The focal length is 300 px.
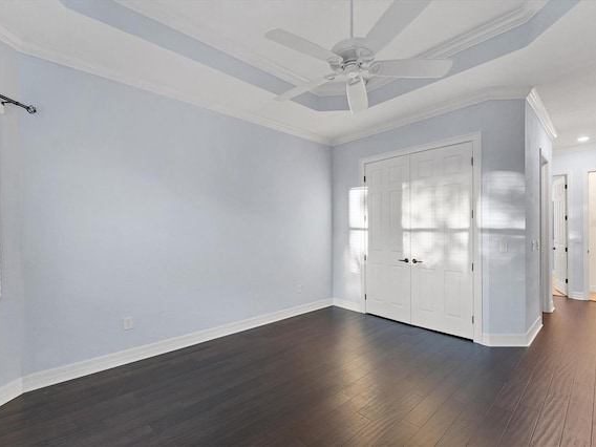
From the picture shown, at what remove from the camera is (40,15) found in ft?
6.96

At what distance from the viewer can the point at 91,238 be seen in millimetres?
2718

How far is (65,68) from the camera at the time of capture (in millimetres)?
2587

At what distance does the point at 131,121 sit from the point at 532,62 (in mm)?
3781

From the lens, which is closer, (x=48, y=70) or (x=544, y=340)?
(x=48, y=70)

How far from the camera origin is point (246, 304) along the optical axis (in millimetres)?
3914

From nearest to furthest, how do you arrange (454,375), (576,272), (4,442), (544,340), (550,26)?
1. (4,442)
2. (550,26)
3. (454,375)
4. (544,340)
5. (576,272)

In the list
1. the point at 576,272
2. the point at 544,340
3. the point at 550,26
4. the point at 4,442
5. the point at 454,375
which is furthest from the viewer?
the point at 576,272

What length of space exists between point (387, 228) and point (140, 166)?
3.20m

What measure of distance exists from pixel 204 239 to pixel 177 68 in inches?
69.8

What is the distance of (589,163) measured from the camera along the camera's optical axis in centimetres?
537

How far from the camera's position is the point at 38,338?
8.06ft

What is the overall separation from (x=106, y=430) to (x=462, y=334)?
140 inches

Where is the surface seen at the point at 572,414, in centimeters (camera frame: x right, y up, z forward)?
(192, -134, 217)

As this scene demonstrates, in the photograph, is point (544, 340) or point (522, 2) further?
point (544, 340)

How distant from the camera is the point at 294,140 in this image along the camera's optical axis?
179 inches

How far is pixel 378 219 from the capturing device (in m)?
4.45

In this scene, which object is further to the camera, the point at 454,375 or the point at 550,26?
the point at 454,375

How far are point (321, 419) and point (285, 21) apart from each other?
3.08 m

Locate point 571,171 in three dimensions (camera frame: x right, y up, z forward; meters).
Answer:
(4.89, 0.93, 5.53)

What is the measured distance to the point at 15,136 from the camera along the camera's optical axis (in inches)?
93.1

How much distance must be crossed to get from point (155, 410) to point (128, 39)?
286 centimetres

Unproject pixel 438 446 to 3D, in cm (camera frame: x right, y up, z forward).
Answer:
(84, -134, 185)
